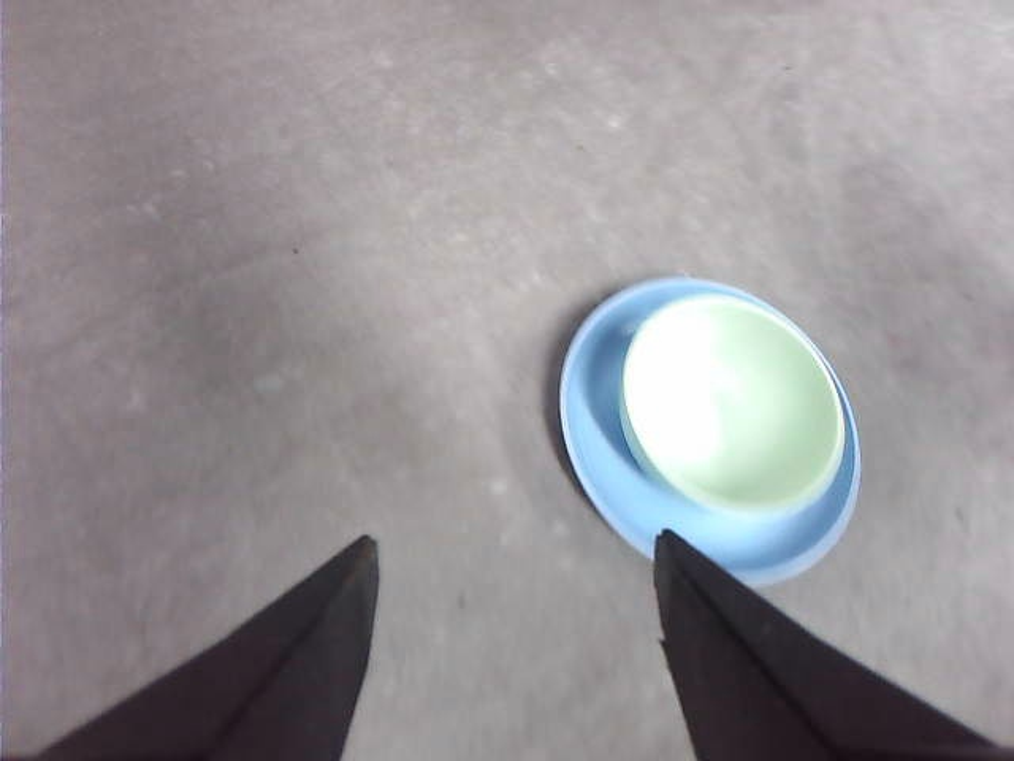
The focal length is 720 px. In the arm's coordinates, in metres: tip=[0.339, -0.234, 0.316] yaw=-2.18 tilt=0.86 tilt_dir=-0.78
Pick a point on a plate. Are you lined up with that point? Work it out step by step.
Plate: at (596, 451)
Spot straight below the gripper: (415, 692)
Offset right in the picture ≈ 0.101 m
Offset up in the picture ≈ 0.138 m
Picture right, in the arm's axes = (cos(yaw), sin(yaw)) = (cos(-2.18), sin(-2.18)) = (-0.572, -0.820)
Picture up, in the arm's axes = (-sin(yaw), cos(yaw)) = (0.820, -0.572)
Move = offset right × picture right + offset up × picture up = 0.101 × (-0.572, -0.820) + 0.138 × (0.820, -0.572) = (0.055, -0.162) m
Goal = tip + move = (0.339, -0.234) + (0.055, -0.162) = (0.394, -0.396) m
Length of the move = √(0.055² + (-0.162)²) = 0.171 m
Lined up (within 0.02 m)? 0.171 ≥ 0.02, so no
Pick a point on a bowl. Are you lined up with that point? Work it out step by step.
Bowl: at (728, 405)
Spot straight below the gripper: (415, 692)
Offset right in the picture ≈ 0.196 m
Offset up in the picture ≈ 0.180 m
Picture right, in the arm's axes = (cos(yaw), sin(yaw)) = (cos(-2.18), sin(-2.18)) = (-0.572, -0.820)
Picture up, in the arm's axes = (-sin(yaw), cos(yaw)) = (0.820, -0.572)
Move = offset right × picture right + offset up × picture up = 0.196 × (-0.572, -0.820) + 0.180 × (0.820, -0.572) = (0.035, -0.264) m
Goal = tip + move = (0.339, -0.234) + (0.035, -0.264) = (0.374, -0.498) m
Length of the move = √(0.035² + (-0.264)²) = 0.266 m
Lined up (within 0.02 m)? 0.266 ≥ 0.02, so no
